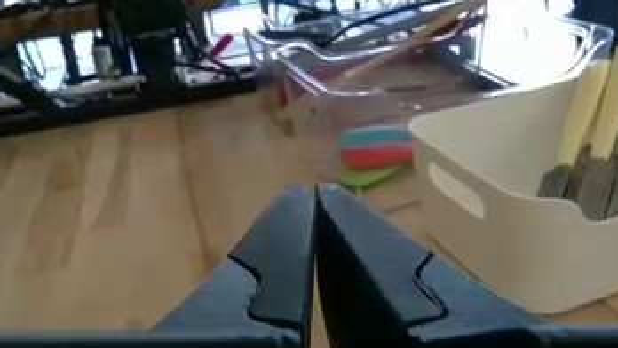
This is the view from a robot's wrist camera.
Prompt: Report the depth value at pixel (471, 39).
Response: Its depth is about 68.5 cm.

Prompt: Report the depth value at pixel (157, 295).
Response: Its depth is about 39.2 cm.

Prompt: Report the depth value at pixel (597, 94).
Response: Its depth is about 42.5 cm.

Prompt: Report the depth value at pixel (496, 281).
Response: Its depth is about 35.9 cm.

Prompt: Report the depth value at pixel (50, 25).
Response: Its depth is about 155.8 cm.

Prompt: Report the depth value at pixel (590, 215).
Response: Its depth is about 37.7 cm.

